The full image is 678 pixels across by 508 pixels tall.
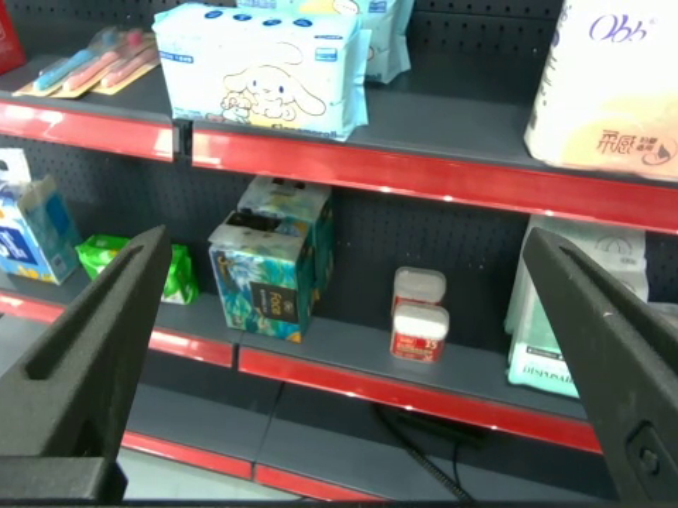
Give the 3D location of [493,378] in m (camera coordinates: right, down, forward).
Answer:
(0.242, 0.197, 0.733)

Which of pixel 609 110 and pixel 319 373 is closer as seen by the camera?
pixel 609 110

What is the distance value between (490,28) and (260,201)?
0.407m

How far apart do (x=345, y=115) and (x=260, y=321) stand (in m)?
0.397

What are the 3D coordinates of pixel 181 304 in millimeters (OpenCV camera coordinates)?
(-281, 90, 803)

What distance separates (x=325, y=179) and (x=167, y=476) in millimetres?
907

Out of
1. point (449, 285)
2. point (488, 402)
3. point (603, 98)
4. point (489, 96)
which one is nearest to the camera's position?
point (603, 98)

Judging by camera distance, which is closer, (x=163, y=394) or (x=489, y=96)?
(x=489, y=96)

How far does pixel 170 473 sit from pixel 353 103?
3.181 feet

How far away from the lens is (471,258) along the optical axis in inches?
34.09

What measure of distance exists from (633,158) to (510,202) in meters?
0.109

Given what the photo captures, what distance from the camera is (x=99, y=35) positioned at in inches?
25.73

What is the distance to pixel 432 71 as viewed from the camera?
0.615 metres

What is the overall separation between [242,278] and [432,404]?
352mm

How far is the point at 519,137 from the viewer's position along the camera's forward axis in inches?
19.25

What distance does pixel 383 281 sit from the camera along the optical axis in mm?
865

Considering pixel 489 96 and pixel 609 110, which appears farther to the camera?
pixel 489 96

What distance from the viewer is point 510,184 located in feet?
1.500

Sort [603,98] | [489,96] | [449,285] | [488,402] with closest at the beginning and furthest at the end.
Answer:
[603,98]
[489,96]
[488,402]
[449,285]

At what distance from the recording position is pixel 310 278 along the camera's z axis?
741 mm

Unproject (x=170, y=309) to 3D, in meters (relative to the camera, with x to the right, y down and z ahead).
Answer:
(-0.299, 0.100, 0.798)

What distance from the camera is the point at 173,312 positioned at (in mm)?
793

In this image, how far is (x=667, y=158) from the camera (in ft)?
1.397
